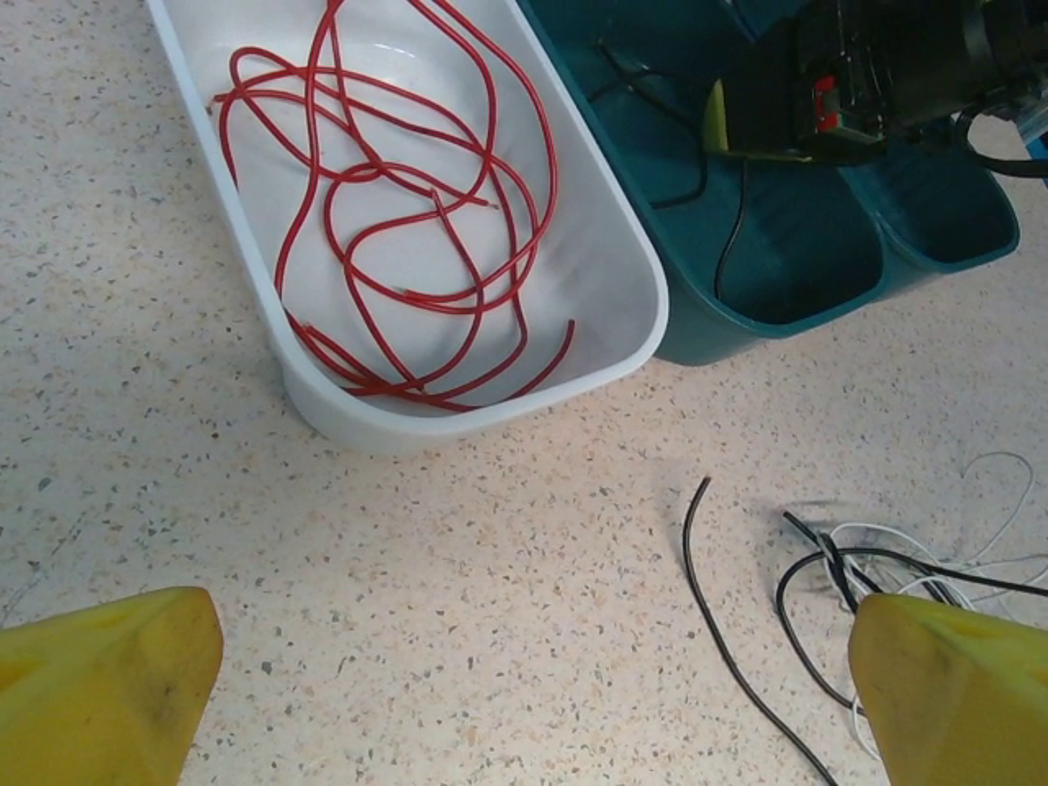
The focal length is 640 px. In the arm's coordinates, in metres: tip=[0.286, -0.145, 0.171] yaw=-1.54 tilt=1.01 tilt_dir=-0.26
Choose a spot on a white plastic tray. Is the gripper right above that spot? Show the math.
White plastic tray: pixel (598, 279)
Spot straight below the gripper: (344, 674)
Gap right in the image: about 0.087 m
Gap up in the image: about 0.172 m
Image right, in the arm's axes = (cos(yaw), sin(yaw)) = (cos(-1.54), sin(-1.54)) = (0.031, -1.000)
Image up, in the arm's axes = (-sin(yaw), cos(yaw)) = (1.000, 0.031)
Move = gap right * image right + gap up * image up = 0.087 * (0.031, -1.000) + 0.172 * (1.000, 0.031) = (0.175, -0.082) m
Goal = tip + move = (0.286, -0.145) + (0.175, -0.082) = (0.461, -0.227) m
Length of the move = sqrt(0.175^2 + (-0.082)^2) = 0.193 m
Lined up (within 0.02 m)? 0.193 >= 0.02, so no
